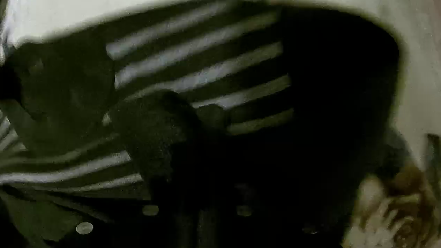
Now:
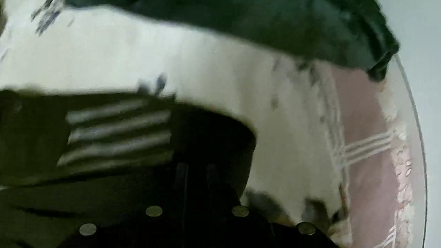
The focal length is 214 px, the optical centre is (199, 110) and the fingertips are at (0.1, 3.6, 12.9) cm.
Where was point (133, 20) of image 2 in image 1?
out of view
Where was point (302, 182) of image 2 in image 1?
[424, 113]
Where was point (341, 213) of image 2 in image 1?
out of view
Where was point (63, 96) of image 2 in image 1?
[98, 26]
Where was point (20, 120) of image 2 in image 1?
[44, 78]
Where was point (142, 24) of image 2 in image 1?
out of view
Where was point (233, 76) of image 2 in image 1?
out of view
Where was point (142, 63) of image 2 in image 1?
out of view
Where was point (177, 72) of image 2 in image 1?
out of view
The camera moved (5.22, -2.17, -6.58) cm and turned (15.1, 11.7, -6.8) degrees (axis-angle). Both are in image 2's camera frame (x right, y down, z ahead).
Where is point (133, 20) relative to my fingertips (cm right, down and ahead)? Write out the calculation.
In image 1: out of view, so can't triangulate
Depth: about 25.2 cm
Right of the camera: about -8.6 cm
Down from the camera: about -11.8 cm
From the fingertips = (right, down, depth) - fingertips = (-8.6, -11.8, 25.2) - (0.1, 3.6, 12.9) = (-8.7, -15.4, 12.3) cm
Between the fingers? no
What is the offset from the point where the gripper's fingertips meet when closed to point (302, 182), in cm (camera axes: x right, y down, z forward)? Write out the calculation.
In image 1: (424, 113)
Lens distortion: too large to triangulate
Depth: about 19.8 cm
Right of the camera: about 10.8 cm
Down from the camera: about 7.6 cm
From the fingertips = (right, down, depth) - fingertips = (10.8, 7.6, 19.8) - (0.1, 3.6, 12.9) = (10.7, 4.0, 6.9) cm
Between the fingers? no
